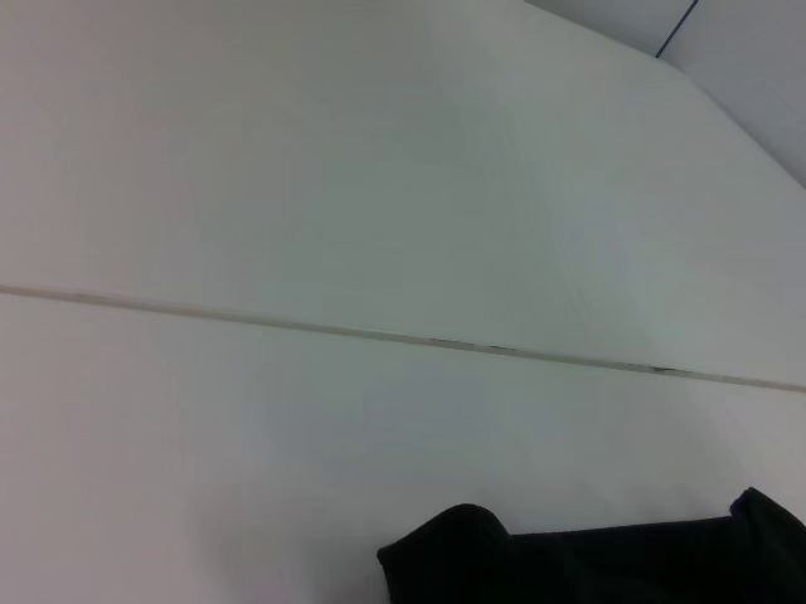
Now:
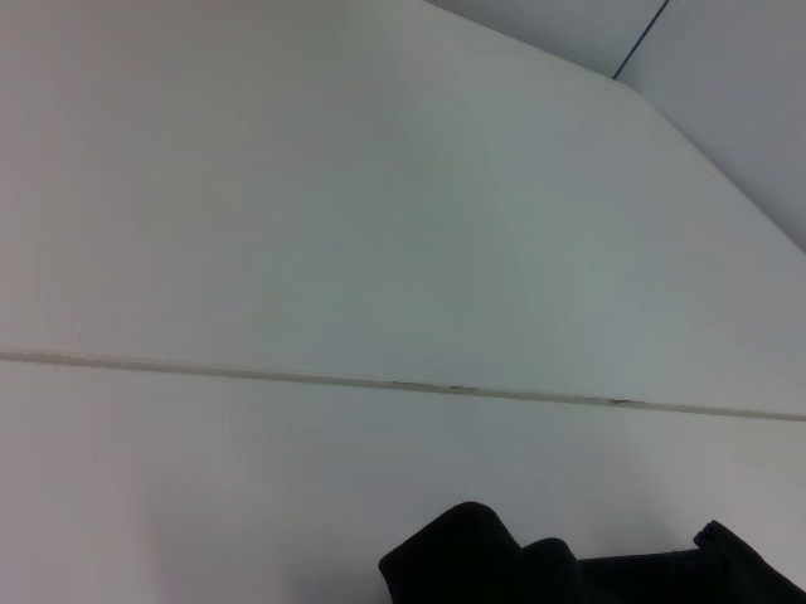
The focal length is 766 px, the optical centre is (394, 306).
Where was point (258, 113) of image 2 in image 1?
[296, 76]
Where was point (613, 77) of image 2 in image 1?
[656, 55]
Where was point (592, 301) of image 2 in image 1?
[632, 271]
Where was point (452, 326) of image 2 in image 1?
[489, 288]
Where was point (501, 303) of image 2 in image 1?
[539, 269]
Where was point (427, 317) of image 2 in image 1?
[463, 279]
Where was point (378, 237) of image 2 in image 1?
[414, 199]
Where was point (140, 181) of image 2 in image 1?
[178, 135]
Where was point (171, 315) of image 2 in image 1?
[208, 263]
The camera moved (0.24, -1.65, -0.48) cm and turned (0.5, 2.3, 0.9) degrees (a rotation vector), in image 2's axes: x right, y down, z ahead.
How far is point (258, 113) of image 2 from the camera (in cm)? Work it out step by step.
Same point in image 1: (296, 76)
Lens distortion: small
Without the rotation = (296, 76) rotated by (-0.5, -2.3, -0.9) degrees = (261, 84)
Shift in y = 84 - 113 = -29 px
Pixels from centre = 84 - 306 = -222 px
Depth = (focal length · move down - pixels from centre · move ahead) / shift = (766 · (-1.65) - (-222) · (-0.48)) / (-29) = (-1263.9 - 106.56) / (-29) = -1370.46 / (-29) = 47.3 cm
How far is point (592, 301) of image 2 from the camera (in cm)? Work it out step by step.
Same point in image 1: (632, 271)
Lens distortion: small
Without the rotation = (632, 271) rotated by (-0.5, -2.3, -0.9) degrees = (598, 275)
Shift in y = 275 - 301 = -26 px
Pixels from centre = 275 - 306 = -31 px
Depth = (focal length · move down - pixels from centre · move ahead) / shift = (766 · (-1.65) - (-31) · (-0.48)) / (-26) = (-1263.9 - 14.88) / (-26) = -1278.78 / (-26) = 49.2 cm
